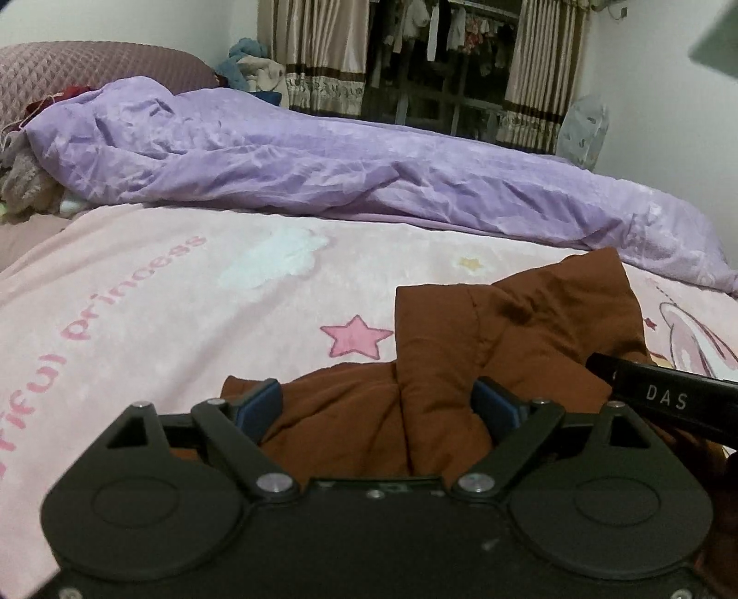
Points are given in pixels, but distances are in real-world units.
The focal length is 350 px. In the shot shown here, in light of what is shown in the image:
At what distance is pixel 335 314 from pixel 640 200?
74.2 centimetres

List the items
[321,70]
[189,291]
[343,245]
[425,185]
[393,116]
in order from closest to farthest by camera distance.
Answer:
[189,291] < [343,245] < [425,185] < [321,70] < [393,116]

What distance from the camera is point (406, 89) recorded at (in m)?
2.75

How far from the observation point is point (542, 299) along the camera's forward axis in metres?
0.21

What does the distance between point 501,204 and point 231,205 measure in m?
0.37

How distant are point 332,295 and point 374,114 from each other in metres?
3.28

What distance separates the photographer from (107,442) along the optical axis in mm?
66

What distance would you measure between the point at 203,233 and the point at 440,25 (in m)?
3.00

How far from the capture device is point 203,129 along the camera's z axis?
1.837 feet

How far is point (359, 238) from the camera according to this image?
35.7 centimetres

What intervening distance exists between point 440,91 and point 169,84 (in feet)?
7.86

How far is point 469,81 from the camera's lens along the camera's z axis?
8.424 ft

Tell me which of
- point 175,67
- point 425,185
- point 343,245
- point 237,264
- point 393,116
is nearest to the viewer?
point 237,264

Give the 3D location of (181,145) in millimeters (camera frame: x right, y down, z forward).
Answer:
(-316, -256, 439)

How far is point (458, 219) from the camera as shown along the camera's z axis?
45.2 centimetres

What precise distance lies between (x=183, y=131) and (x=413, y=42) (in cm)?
259.0

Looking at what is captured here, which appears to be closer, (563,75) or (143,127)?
(143,127)

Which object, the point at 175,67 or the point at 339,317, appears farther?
the point at 175,67

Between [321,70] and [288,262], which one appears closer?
[288,262]

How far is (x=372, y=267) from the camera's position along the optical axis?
306 millimetres

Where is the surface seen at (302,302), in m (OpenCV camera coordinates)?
(-0.058, -0.004, 0.250)

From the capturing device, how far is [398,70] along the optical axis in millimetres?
2569

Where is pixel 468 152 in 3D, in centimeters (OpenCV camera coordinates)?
(16.3, -29.3, 59.8)
